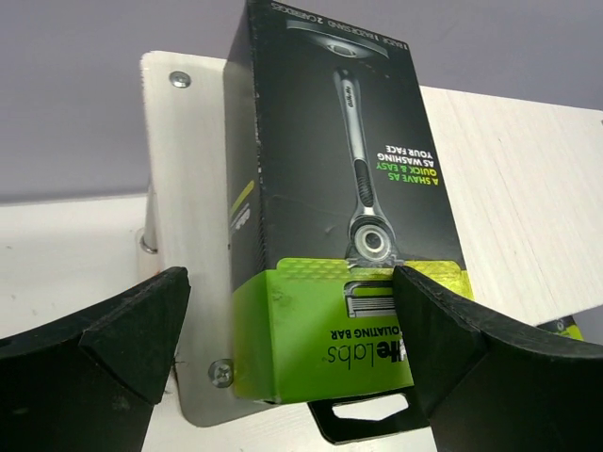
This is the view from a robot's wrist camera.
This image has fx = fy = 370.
**Question:** Can you tell me whether the box at pixel (339,188) or pixel (129,426) is closer to the camera? Use a full sentence.
**Answer:** For the box at pixel (339,188) versus pixel (129,426), closer to the camera is pixel (129,426).

**Question:** Can you tell me whether pixel (522,160) or pixel (65,20) is closer to the camera? Use a full sentence.
**Answer:** For pixel (522,160) versus pixel (65,20), closer to the camera is pixel (65,20).

**Question:** Can you tell me whether pixel (552,139) or pixel (267,379) is closer to the camera? Use a full sentence.
**Answer:** For pixel (552,139) versus pixel (267,379), closer to the camera is pixel (267,379).

**Question:** Can you tell me whether pixel (419,15) or pixel (585,410) is closer to the camera? Use a full sentence.
**Answer:** For pixel (419,15) versus pixel (585,410), closer to the camera is pixel (585,410).

**Question:** How far apart are the box at pixel (339,188) and pixel (585,410) in real space, point to point? Answer in centimeters. Use a full sentence.
**Answer:** The distance separating the box at pixel (339,188) and pixel (585,410) is roughly 11.3 cm.

**Question:** how far apart pixel (552,139) and pixel (522,160)
Answer in centimeters. Use a full sentence.
**Answer:** The vector from pixel (552,139) to pixel (522,160) has a length of 6.8 cm.

